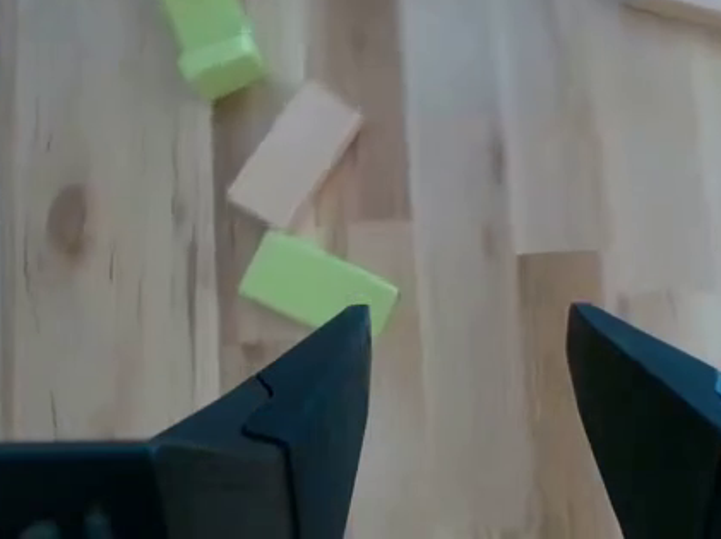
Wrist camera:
[request] what's the camera-frame offset from the tan block at <295, 154> to the light green block at <314, 284> (left/right, up/down, forward/back)?
[reply] 0.9 centimetres to the right, 5.7 centimetres down, 0.3 centimetres back
[request] Is the tan block at <295, 154> narrow enough for gripper fingers that max out at 1.4 centimetres? Reply YES or NO.
[reply] NO
